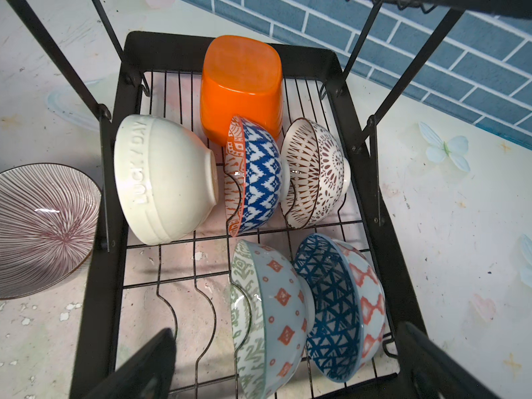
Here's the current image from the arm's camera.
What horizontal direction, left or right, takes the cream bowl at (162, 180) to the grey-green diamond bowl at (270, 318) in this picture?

right

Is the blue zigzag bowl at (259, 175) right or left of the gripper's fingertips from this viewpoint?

left

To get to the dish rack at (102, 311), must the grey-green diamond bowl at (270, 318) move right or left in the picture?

left

